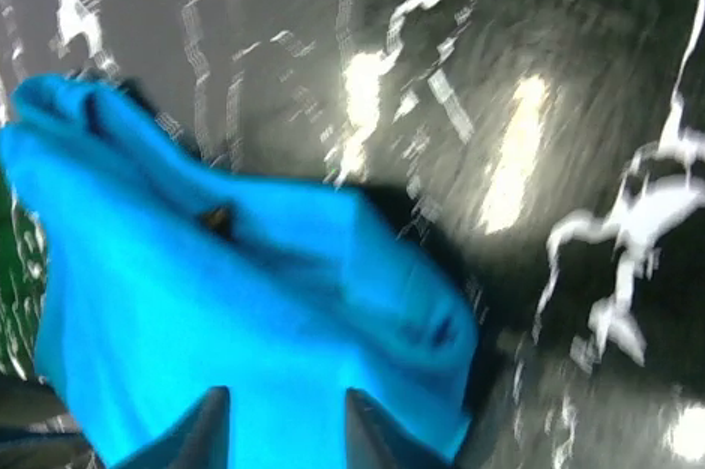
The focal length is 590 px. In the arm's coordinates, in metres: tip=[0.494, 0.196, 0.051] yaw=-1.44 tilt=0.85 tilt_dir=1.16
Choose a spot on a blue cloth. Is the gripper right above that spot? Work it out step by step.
Blue cloth: pixel (305, 309)
Spot straight below the gripper: (338, 364)
Gap right in the picture: about -0.018 m
Gap up in the picture: about 0.009 m
Picture right, in the arm's axes = (cos(yaw), sin(yaw)) = (cos(-1.44), sin(-1.44)) = (0.130, -0.991)
Picture up, in the arm's axes = (-sin(yaw), cos(yaw)) = (0.991, 0.130)
Move = gap right * picture right + gap up * picture up = -0.018 * (0.130, -0.991) + 0.009 * (0.991, 0.130) = (0.007, 0.019) m
New position = tip + move = (0.494, 0.196) + (0.007, 0.019) = (0.501, 0.215) m
Length of the move = sqrt(0.007^2 + 0.019^2) = 0.02025 m
Lined up (within 0.02 m)? 0.02025 >= 0.02, so no
